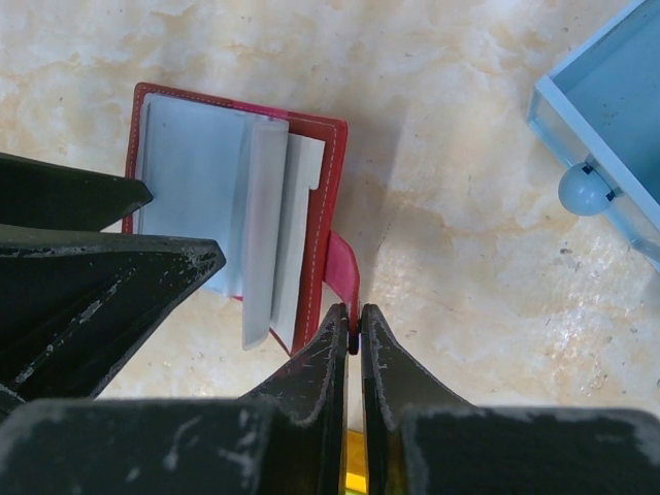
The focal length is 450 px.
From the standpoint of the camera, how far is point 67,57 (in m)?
0.266

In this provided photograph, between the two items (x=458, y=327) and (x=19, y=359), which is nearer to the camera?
(x=19, y=359)

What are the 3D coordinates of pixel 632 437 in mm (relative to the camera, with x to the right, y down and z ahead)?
(22, 14, 30)

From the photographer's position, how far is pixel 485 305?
0.681 feet

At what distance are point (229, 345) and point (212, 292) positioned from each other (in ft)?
0.107

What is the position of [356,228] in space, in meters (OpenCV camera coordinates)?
(0.014, -0.009, 0.224)

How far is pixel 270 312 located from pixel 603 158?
5.76 inches

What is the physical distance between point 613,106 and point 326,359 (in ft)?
0.530

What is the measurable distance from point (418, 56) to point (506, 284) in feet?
0.369

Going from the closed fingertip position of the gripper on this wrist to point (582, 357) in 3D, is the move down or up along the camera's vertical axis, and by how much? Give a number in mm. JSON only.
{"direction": "down", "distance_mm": 30}

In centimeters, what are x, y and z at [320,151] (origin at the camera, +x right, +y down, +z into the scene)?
(-0.3, -3.6, 17.0)

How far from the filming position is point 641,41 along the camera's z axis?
0.165 m

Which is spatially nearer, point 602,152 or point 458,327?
point 602,152

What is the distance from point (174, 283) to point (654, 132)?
199 millimetres

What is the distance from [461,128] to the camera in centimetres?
19.8

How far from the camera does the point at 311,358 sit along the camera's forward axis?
9.6 centimetres

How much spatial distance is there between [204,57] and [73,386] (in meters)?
0.167

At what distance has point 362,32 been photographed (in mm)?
206

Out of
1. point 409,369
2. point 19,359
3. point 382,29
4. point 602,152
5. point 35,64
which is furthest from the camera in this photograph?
point 35,64

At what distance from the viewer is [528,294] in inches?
7.87

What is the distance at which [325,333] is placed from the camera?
0.112 meters

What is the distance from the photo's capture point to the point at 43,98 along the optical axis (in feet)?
0.909

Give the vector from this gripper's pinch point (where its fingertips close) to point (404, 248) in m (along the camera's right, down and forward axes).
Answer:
(0.027, -0.021, 0.068)

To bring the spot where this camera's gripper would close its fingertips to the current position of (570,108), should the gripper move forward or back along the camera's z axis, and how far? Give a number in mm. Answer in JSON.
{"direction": "back", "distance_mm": 33}

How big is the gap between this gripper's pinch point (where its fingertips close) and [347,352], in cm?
5.0

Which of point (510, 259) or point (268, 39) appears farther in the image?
point (268, 39)

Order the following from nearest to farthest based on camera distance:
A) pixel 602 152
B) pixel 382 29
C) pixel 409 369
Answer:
pixel 409 369, pixel 602 152, pixel 382 29
